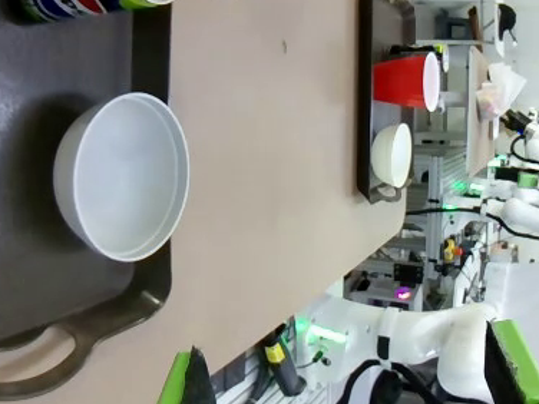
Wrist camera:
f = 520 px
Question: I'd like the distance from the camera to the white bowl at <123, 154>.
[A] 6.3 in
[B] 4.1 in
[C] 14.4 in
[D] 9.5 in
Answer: C

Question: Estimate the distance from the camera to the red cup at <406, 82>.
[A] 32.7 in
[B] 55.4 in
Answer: A

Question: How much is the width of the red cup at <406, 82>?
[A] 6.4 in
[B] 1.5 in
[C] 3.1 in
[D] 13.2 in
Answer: C

